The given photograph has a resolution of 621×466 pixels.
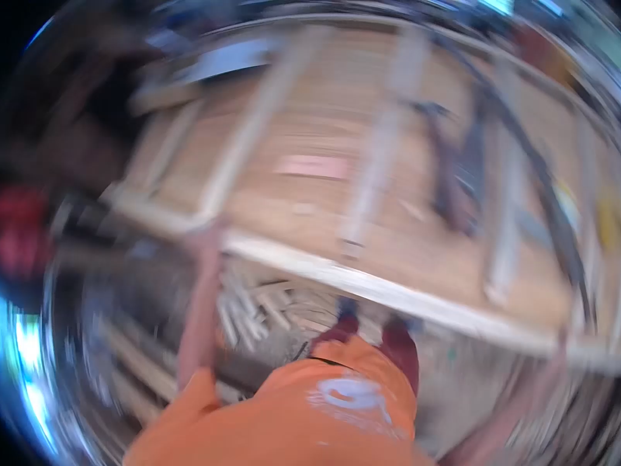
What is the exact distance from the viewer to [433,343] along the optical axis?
1206mm

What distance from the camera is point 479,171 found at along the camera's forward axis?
15.50 inches

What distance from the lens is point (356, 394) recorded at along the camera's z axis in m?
0.314

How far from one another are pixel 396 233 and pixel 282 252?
0.681 feet

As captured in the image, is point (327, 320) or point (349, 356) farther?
point (327, 320)

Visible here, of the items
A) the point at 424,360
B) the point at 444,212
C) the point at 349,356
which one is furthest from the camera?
the point at 424,360

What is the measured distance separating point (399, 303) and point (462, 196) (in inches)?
9.67

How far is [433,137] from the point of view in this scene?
0.427 m

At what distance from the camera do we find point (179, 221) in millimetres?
501

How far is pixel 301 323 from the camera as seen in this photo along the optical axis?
1.475 meters

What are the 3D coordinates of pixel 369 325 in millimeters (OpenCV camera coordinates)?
(375, 597, 1426)

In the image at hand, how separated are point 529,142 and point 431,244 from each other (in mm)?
351

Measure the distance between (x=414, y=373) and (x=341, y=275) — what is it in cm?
51.1

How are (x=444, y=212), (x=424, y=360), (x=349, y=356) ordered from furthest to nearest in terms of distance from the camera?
1. (x=424, y=360)
2. (x=349, y=356)
3. (x=444, y=212)

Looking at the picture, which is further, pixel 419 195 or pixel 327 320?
pixel 327 320

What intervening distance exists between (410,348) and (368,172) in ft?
2.453

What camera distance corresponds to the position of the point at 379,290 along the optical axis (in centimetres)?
37.1

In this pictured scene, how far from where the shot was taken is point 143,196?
0.579 meters

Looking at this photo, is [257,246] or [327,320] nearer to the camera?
[257,246]

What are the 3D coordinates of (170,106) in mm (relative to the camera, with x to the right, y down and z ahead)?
(-453, -402, 585)

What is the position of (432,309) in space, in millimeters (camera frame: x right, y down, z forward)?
(199, 124, 340)

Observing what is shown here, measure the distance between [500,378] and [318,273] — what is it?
1756 mm

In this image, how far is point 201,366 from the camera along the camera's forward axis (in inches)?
12.96
